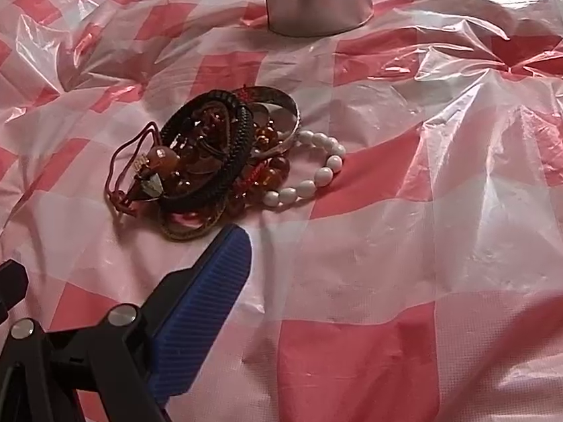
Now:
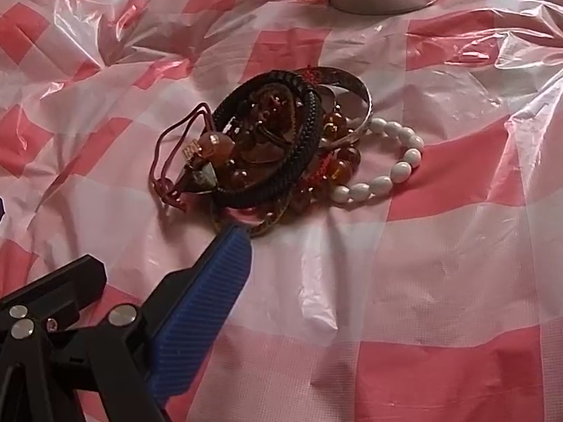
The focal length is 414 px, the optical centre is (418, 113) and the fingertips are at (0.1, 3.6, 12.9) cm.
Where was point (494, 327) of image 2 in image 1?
[399, 306]
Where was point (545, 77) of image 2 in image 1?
[462, 86]
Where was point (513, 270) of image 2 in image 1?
[418, 256]
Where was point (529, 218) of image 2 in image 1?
[434, 210]
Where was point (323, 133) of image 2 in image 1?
[255, 144]
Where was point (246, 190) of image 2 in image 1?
[187, 196]
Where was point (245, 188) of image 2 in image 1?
[186, 194]
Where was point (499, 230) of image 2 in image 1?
[407, 222]
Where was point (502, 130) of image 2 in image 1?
[415, 135]
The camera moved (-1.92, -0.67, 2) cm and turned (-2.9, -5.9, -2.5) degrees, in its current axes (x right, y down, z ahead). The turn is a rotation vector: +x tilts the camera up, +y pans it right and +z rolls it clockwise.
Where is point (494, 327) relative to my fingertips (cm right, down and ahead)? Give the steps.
Match in image 1: (399, 306)
Lens distortion: too large to triangulate
Depth ≈ 11.1 cm
Right of the camera ≈ 2.3 cm
Down from the camera ≈ 6.4 cm
Offset = (right, down, depth) - fingertips = (2.3, 6.4, 11.1) - (0.1, 3.6, 12.9) = (2.2, 2.8, -1.8) cm
If I closed now, would that point be between the fingertips? no
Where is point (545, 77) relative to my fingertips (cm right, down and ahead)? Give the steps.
Match in image 1: (462, 86)
Lens distortion: too large to triangulate
Depth ≈ 23.0 cm
Right of the camera ≈ 7.3 cm
Down from the camera ≈ -2.1 cm
Offset = (right, down, depth) - fingertips = (7.3, -2.1, 23.0) - (0.1, 3.6, 12.9) = (7.2, -5.7, 10.1) cm
If I closed now, would that point be between the fingertips? no
